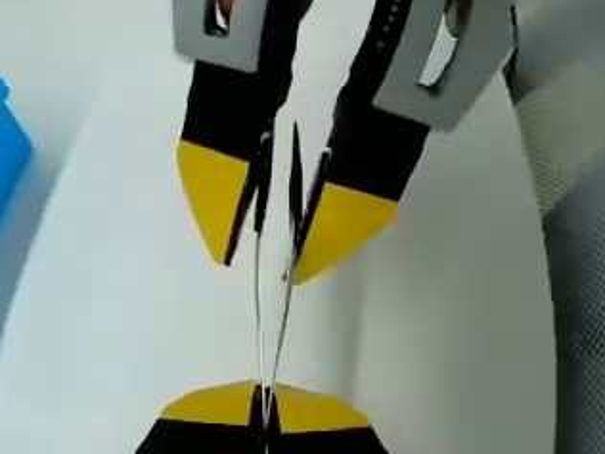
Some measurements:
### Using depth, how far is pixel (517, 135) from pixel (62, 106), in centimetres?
They're about 28.6cm apart.

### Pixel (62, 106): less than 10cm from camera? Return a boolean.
False

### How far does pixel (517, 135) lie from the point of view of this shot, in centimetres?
Pixel (517, 135) sits about 22.6cm away.

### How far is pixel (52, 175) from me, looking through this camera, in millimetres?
I'd estimate 189mm.

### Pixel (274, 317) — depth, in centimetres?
17.1cm from the camera.

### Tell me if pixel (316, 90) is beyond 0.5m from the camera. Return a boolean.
False

